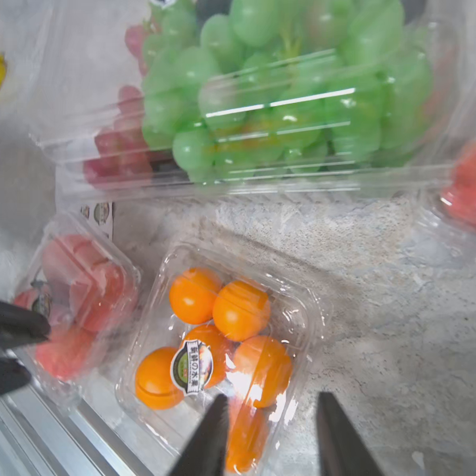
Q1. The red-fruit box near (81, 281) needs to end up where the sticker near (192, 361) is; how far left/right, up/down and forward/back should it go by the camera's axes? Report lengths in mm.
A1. right 82 millimetres / down 39 millimetres / back 27 millimetres

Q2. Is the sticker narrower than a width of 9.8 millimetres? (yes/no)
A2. no

